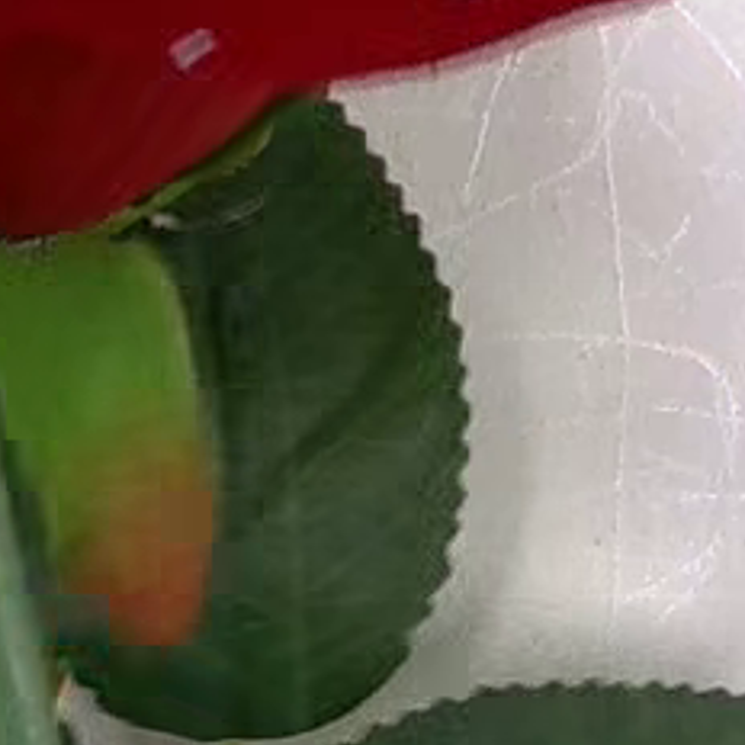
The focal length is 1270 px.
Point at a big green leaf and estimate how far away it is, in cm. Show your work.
Pixel: (332, 370)
Opposite edges: (219, 740), (365, 144)
Apparent size = sqrt((365 - 219)**2 + (740 - 144)**2) = 614 px
Real size ~ 5.8 cm
Depth = focal length * real size / apparent size = 1270 * 5.8 / 614 = 12.0 cm
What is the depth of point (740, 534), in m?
0.124
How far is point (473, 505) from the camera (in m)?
0.124
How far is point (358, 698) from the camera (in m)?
0.122
